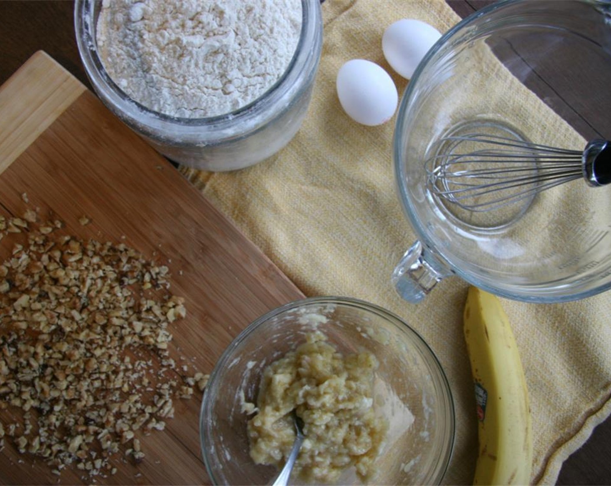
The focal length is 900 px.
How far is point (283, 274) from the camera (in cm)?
71.3
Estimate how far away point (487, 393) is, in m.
0.703
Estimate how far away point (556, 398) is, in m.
0.731
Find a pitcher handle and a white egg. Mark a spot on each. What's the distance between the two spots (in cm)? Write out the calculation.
Pitcher handle: at (417, 274), depth ≈ 69.2 cm
White egg: at (366, 92), depth ≈ 69.5 cm
Offset in the image plane ≈ 14.6 cm
Depth offset = 69.5 − 69.2 = 0.3 cm
Total distance = √(offset in the image plane² + depth offset²) = √(14.6² + 0.3²) = 14.6 cm
